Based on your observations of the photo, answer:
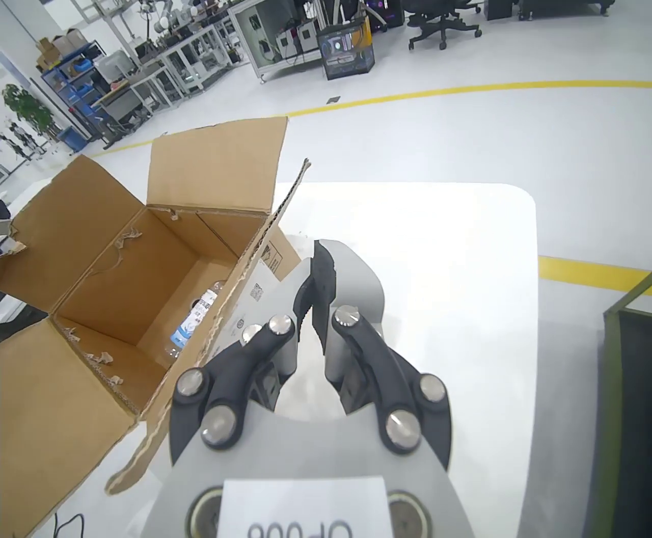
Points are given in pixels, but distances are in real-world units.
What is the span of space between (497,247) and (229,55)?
5.650 meters

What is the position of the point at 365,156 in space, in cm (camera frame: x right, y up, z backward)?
(31.2, 68.8, -158.3)

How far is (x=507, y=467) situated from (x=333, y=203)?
18.01 inches

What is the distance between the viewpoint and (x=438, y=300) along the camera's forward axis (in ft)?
1.071

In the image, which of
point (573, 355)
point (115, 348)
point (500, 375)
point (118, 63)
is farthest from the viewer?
point (118, 63)

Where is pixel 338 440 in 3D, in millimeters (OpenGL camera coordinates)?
(5, -43, -57)

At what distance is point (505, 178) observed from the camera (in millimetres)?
1135

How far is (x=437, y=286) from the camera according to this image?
1.109 ft

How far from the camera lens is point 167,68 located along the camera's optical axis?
3.724 meters

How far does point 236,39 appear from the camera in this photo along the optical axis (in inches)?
165.04

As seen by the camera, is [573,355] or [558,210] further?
[558,210]

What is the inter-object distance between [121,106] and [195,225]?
17.619 feet

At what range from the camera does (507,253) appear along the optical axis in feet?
1.074

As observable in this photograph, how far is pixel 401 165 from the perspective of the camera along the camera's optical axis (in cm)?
142.2

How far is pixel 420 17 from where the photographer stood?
2.164 m

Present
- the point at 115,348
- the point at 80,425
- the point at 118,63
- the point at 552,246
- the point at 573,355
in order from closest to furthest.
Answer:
the point at 80,425 < the point at 115,348 < the point at 573,355 < the point at 552,246 < the point at 118,63

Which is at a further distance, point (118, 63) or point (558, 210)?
point (118, 63)

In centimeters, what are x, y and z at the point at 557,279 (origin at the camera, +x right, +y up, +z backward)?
(86.6, -6.5, -82.3)

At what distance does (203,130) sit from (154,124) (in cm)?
474.0

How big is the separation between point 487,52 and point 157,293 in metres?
2.887

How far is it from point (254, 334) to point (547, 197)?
4.673ft

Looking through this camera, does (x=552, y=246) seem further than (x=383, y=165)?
No

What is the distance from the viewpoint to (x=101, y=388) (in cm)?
22.6
